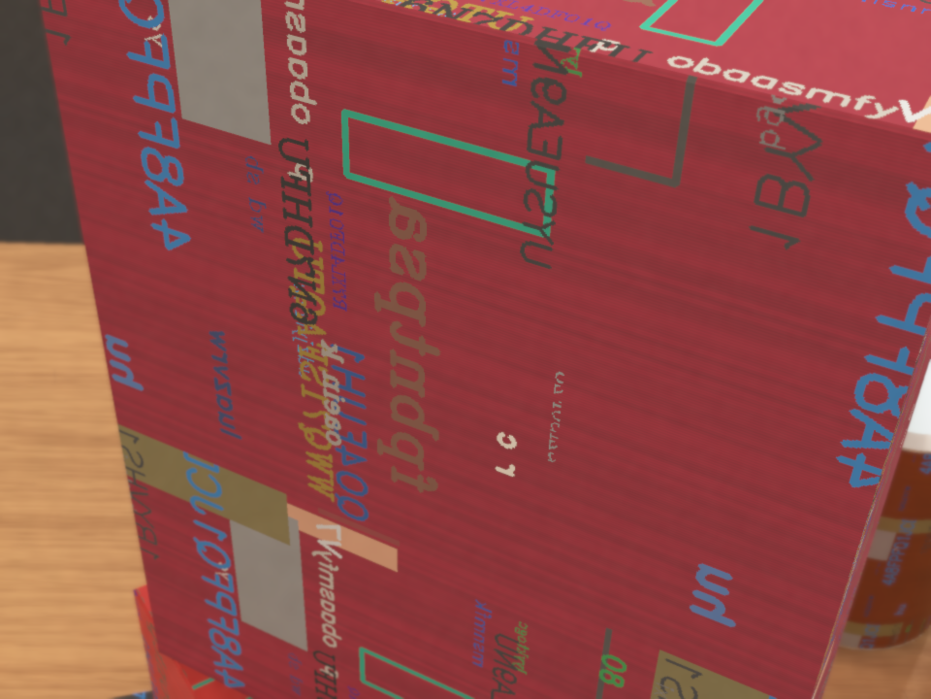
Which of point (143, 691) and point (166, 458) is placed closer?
point (166, 458)

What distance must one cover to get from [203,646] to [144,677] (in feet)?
0.456

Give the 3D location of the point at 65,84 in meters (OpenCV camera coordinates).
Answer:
(-0.079, -0.052, 0.248)

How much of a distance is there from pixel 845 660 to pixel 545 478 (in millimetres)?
288

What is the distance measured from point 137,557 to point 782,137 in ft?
1.293

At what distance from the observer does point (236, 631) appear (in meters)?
0.328

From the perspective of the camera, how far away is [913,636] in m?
0.481

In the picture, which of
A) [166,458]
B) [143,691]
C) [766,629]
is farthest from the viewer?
[143,691]

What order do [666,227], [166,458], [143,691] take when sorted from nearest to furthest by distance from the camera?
[666,227] → [166,458] → [143,691]

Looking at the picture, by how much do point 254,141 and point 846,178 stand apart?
0.355 feet

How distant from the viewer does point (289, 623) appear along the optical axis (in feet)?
1.030

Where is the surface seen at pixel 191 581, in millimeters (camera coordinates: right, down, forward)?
(-71, 60, 325)

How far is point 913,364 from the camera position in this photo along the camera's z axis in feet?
0.626

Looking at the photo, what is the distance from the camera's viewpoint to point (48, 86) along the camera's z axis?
814 mm

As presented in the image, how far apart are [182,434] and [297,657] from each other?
6.9 cm

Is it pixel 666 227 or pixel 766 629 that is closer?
pixel 666 227

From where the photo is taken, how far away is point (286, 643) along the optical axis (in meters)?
0.319

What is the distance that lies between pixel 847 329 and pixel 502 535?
9.2cm

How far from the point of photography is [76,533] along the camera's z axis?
522 millimetres

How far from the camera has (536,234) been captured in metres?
0.212

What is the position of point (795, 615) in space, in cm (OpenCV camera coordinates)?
(6.1, 4.9, 23.0)

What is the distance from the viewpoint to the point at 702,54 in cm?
19.0

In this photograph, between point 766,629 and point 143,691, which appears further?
point 143,691
